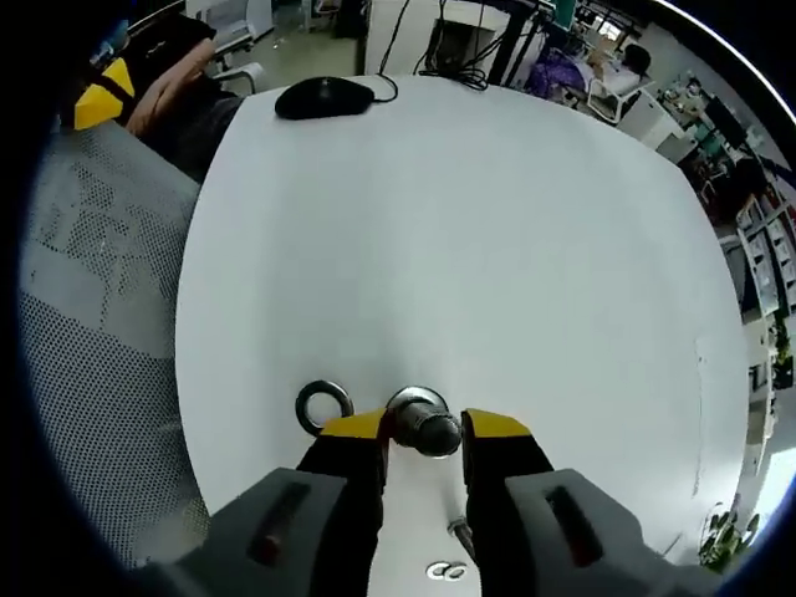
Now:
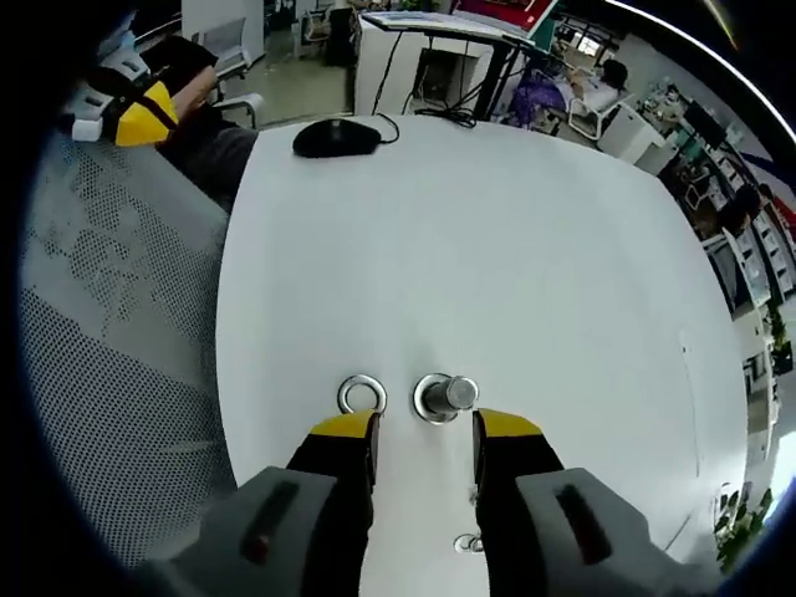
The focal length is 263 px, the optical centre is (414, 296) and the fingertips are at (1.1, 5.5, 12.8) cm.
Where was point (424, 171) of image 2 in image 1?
[424, 132]
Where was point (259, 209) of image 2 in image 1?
[234, 178]
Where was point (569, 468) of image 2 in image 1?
[558, 469]
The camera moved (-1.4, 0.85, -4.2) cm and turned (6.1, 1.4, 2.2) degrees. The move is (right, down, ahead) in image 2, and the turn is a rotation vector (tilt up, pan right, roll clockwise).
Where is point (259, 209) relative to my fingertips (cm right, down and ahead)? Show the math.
Match in image 1: (234, 178)
Lens distortion: too large to triangulate
Depth: about 23.6 cm
Right of the camera: about -16.7 cm
Down from the camera: about -9.4 cm
Offset = (right, down, depth) - fingertips = (-16.7, -9.4, 23.6) - (1.1, 5.5, 12.8) = (-17.8, -14.9, 10.8) cm
Between the fingers? no
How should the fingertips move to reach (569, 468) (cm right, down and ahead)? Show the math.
Match in image 1: (558, 469)
Lens distortion: too large to triangulate
Depth: about 16.8 cm
Right of the camera: about 13.8 cm
Down from the camera: about 15.4 cm
Offset = (right, down, depth) - fingertips = (13.8, 15.4, 16.8) - (1.1, 5.5, 12.8) = (12.7, 9.9, 4.0) cm
Between the fingers? no
